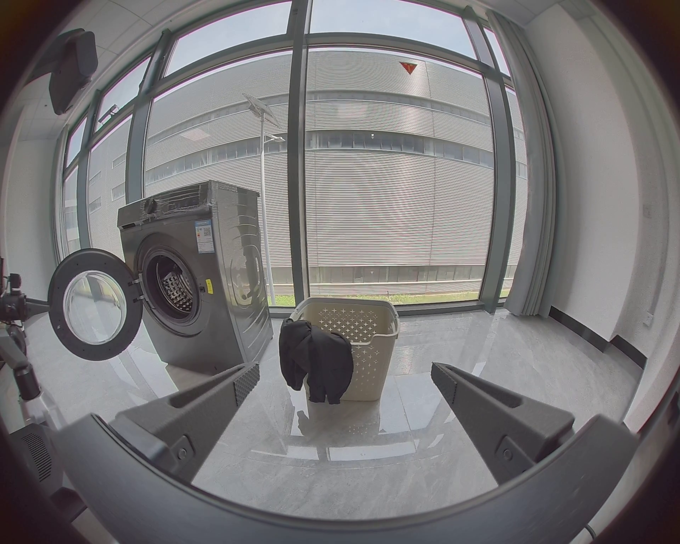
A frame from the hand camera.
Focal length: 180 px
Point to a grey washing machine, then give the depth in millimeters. (205, 284), 567 mm
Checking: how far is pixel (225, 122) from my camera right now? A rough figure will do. 915 mm
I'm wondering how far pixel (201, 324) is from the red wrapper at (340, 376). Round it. I don't see any red wrapper in this image.
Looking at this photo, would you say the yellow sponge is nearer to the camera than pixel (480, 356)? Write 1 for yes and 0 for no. No yellow sponge in view, so I can't say.
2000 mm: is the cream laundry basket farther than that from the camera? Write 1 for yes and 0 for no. 0
